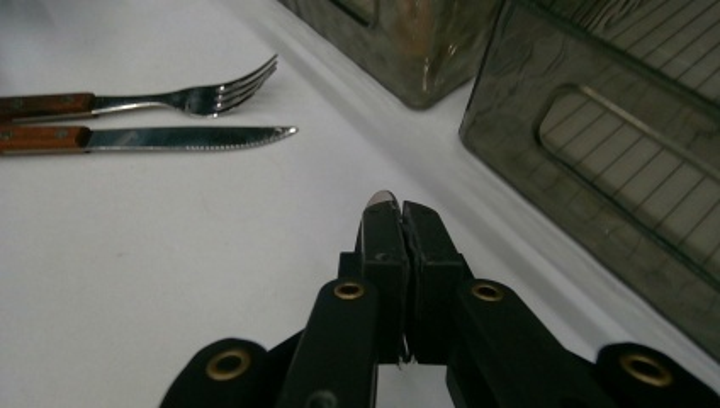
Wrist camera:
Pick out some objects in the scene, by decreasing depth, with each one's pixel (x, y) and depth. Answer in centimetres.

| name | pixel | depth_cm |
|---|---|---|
| metal fork | [208, 101] | 20.0 |
| serrated knife | [82, 145] | 18.4 |
| clear plastic bin | [420, 51] | 16.4 |
| clear plastic bin | [539, 128] | 13.7 |

